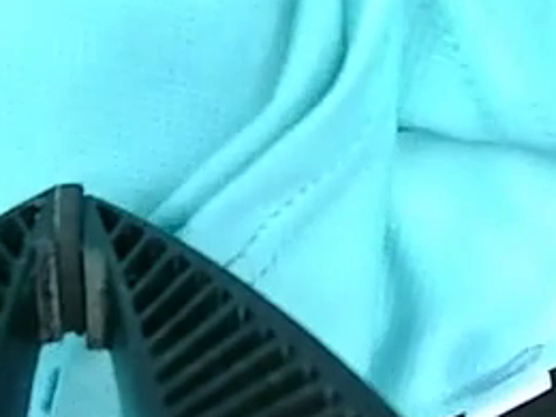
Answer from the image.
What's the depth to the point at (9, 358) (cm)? 10.7 cm
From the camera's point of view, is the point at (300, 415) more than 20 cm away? nope
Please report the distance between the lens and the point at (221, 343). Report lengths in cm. 10.4 cm
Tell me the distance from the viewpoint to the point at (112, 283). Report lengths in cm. 11.8 cm
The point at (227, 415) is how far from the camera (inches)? 3.8 in
